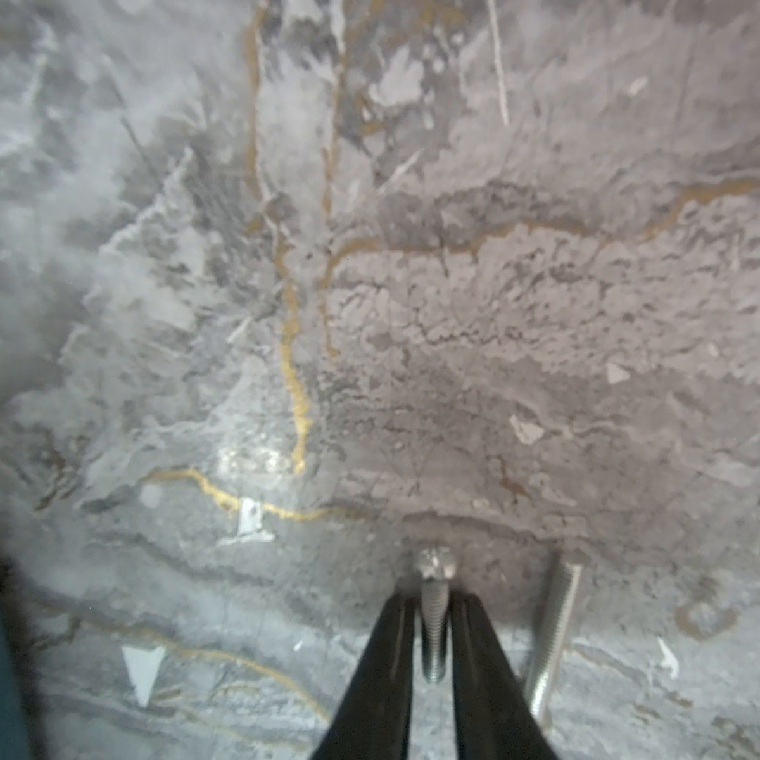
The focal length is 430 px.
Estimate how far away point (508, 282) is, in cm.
7.5
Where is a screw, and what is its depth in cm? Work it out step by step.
Location: (433, 563)
Edges: (434, 547), (443, 674)
Size in the image = √((443 - 434)² + (674 - 547)²) = 127 px
Real size ≈ 2.7 cm
Distance = focal length · real size / size in the image = 430 · 2.7 / 127 = 9.1 cm
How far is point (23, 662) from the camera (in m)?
0.10
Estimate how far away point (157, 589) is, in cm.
9.3
